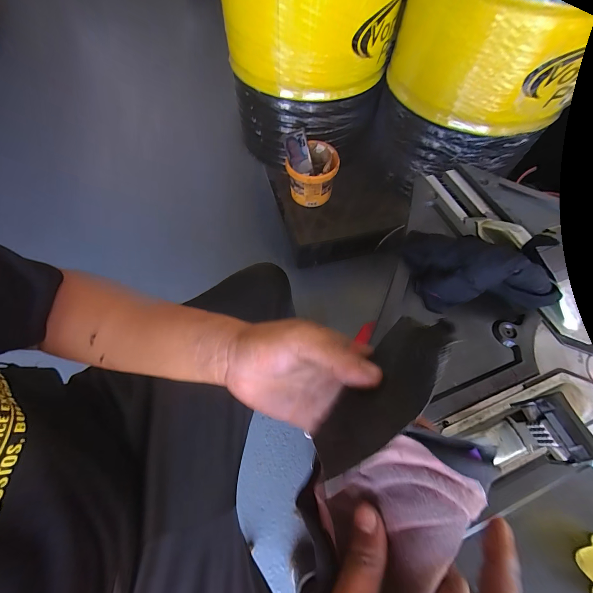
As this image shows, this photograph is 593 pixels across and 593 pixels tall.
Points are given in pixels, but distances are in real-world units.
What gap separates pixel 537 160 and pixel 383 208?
556 millimetres

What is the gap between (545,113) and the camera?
84.5cm

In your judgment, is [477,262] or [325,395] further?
[477,262]

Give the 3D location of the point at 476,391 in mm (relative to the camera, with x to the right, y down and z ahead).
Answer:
(195, 103, 307)

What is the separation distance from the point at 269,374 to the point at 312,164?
93.9cm

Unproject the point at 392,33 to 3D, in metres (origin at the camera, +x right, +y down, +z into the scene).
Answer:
(0.305, -0.836, 0.897)

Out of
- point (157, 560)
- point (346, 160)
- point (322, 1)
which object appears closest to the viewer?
point (157, 560)

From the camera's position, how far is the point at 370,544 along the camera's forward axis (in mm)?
172

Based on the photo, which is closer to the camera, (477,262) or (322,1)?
(477,262)

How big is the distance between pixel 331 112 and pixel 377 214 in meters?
0.38

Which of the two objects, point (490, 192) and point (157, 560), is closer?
point (157, 560)

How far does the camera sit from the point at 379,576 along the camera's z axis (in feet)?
0.54

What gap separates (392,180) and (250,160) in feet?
1.98

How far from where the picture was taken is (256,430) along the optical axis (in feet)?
2.82

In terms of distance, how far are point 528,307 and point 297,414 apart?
1.057ft

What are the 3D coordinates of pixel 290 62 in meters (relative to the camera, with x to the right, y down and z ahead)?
(-0.018, -0.692, 0.835)

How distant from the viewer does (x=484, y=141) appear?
2.847 ft

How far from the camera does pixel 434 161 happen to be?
98.4 cm

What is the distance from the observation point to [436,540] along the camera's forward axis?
16.3 centimetres

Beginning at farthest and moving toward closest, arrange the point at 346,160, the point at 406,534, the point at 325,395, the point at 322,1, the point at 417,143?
the point at 346,160 > the point at 417,143 > the point at 322,1 > the point at 325,395 > the point at 406,534

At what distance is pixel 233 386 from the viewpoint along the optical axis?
238 mm

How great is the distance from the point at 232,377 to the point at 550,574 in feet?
1.08

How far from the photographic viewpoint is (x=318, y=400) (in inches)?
9.32
